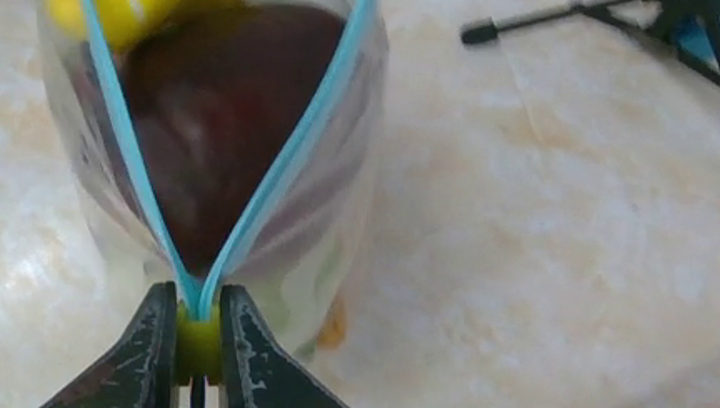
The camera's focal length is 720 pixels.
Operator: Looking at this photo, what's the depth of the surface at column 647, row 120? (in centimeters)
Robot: Estimated at 47.5 cm.
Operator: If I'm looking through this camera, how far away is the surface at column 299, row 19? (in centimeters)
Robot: 18.8 cm.
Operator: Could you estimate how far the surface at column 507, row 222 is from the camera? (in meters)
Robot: Roughly 0.441 m from the viewpoint.
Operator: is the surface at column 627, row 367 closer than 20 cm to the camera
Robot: no
